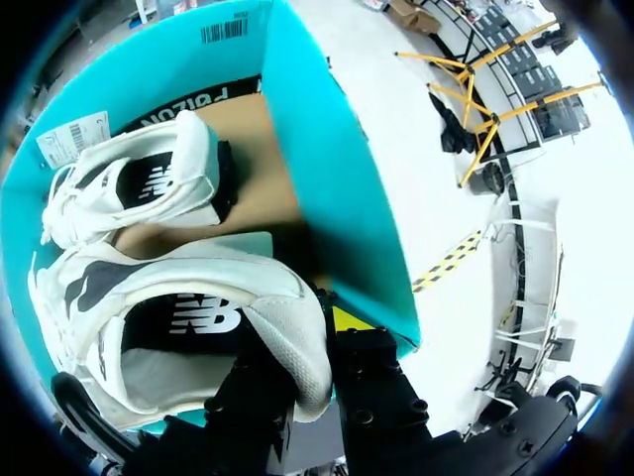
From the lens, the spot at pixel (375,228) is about 11.3 centimeters away.
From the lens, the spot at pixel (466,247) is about 138.3 centimeters away.
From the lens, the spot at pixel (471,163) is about 144.9 centimeters away.
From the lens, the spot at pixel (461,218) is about 136.8 centimeters away.
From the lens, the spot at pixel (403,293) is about 10.7 centimeters away.
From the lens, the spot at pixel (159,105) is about 15.1 centimeters away.
